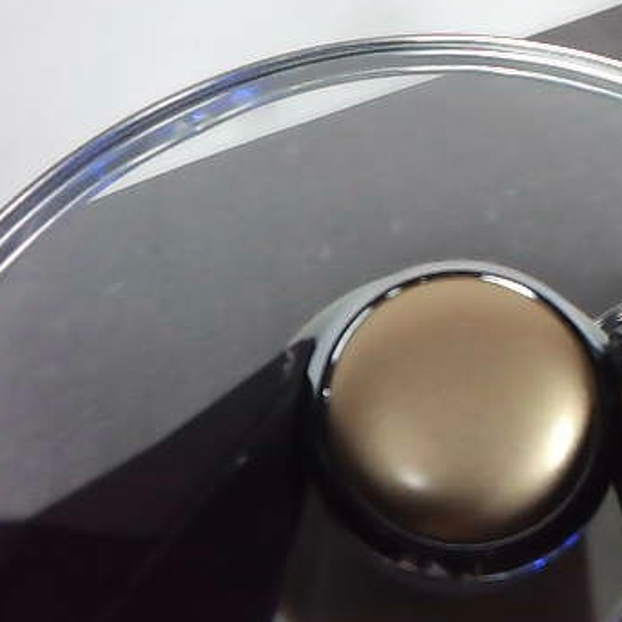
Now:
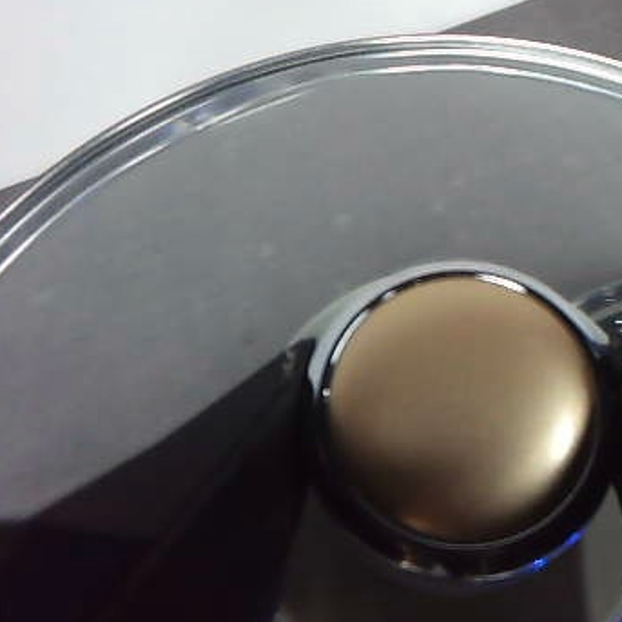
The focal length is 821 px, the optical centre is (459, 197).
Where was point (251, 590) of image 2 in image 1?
on the gripper
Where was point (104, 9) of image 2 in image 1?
[182, 19]
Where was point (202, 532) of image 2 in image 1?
on the gripper
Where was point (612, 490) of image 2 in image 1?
on the gripper
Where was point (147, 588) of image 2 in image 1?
on the gripper
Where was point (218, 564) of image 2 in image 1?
on the gripper
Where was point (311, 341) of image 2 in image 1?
on the gripper
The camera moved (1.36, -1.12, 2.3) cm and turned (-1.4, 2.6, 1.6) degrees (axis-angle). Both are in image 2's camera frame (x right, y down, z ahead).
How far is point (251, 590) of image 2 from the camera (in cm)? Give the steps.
Match in image 1: it moves with the camera, so can't triangulate
Depth ≈ 9.6 cm
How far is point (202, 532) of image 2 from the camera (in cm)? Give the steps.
Match in image 1: it moves with the camera, so can't triangulate
Depth ≈ 8.2 cm
